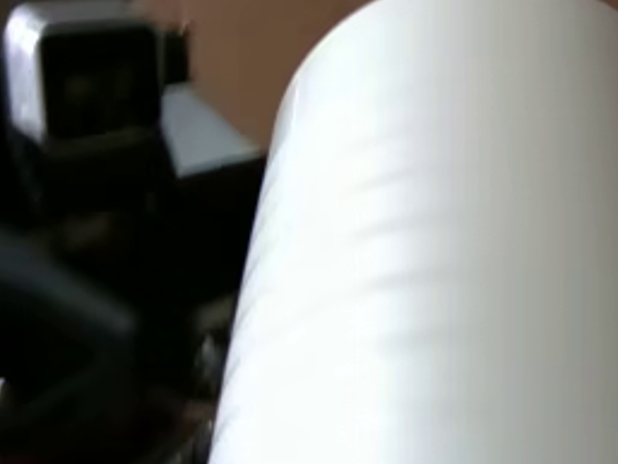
- Please identify which of the spot at (123, 22) and the spot at (614, 138) is nearest the camera. Reply in plain English.
- That's the spot at (614, 138).
- Let me know the depth of the spot at (602, 433). Reply in plain English.
- Roughly 0.07 m from the viewpoint.
- I'd like to know the distance between the spot at (400, 400) and the spot at (614, 138). Reply in plain English.
- Around 0.04 m, point to point.
- Which is nearest the camera out of the spot at (479, 301) and the spot at (222, 61)? Reply in plain English.
- The nearer one is the spot at (479, 301).
- Compute the depth of the spot at (559, 294) in camera coordinates. Reply in plain English.
- Close to 0.07 m.
